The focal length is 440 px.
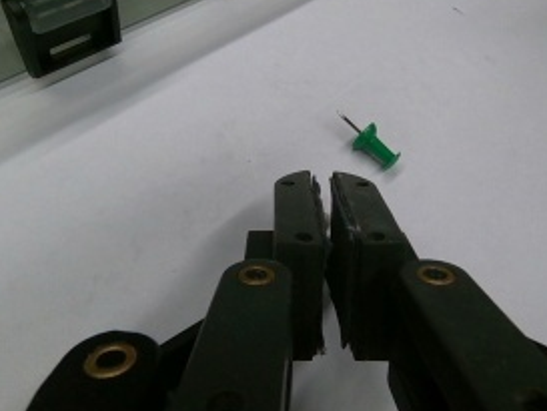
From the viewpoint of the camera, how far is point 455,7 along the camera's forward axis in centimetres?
17.9

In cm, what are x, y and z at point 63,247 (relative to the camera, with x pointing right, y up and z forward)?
(-4.9, -1.0, 10.3)

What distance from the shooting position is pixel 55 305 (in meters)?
0.096

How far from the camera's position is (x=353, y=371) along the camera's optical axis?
99 mm

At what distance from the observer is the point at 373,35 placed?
6.32 inches

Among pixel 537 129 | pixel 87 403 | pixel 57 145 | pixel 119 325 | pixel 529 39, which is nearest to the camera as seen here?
pixel 87 403

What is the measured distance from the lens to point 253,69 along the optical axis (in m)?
0.141

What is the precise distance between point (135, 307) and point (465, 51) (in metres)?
0.150

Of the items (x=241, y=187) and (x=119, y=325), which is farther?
(x=241, y=187)

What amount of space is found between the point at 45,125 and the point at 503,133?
0.143 meters

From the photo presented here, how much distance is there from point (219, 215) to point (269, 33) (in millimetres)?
74

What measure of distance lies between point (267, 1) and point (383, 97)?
0.187 feet

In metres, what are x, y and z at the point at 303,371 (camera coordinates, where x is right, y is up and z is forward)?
(0.007, -0.037, 0.097)

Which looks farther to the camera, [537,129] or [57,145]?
[537,129]

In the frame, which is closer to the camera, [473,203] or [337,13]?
[473,203]

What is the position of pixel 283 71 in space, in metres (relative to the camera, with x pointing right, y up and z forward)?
(0.003, 0.044, 0.143)

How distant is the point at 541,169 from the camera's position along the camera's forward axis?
0.462 ft

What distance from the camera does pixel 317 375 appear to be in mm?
97

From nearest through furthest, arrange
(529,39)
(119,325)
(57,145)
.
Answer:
(119,325) → (57,145) → (529,39)

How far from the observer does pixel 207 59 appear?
0.140 meters

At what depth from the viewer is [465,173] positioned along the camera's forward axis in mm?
134

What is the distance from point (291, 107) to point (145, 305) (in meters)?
0.073

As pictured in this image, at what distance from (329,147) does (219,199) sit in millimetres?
38
